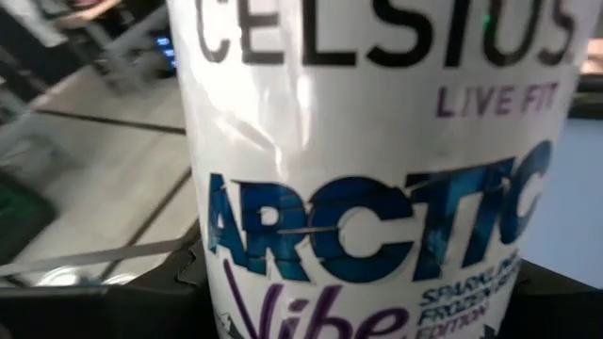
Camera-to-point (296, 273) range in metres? ~0.049 meters
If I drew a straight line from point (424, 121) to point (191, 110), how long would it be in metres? ~0.037 meters
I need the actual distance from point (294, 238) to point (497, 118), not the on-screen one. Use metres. ~0.034 meters
